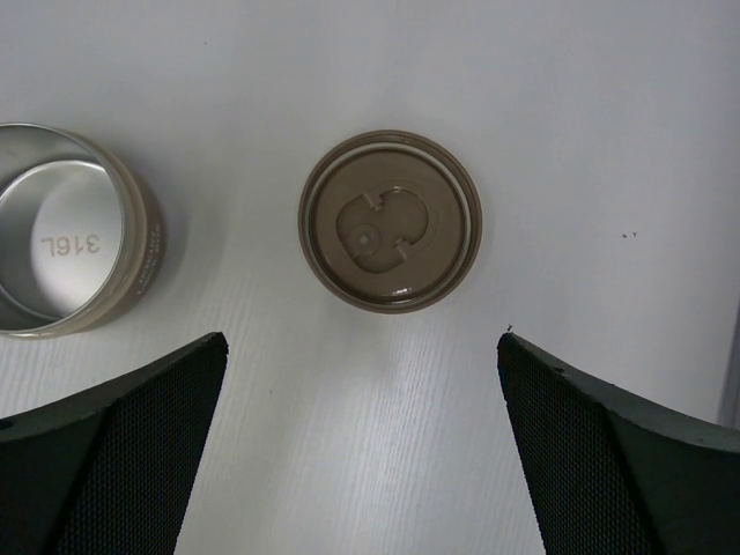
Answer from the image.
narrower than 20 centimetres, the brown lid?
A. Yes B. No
A.

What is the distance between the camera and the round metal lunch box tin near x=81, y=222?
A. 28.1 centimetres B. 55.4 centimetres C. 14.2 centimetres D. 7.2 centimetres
A.

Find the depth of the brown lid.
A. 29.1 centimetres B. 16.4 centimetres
A.

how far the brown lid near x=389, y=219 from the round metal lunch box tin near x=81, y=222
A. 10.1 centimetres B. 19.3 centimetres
B.

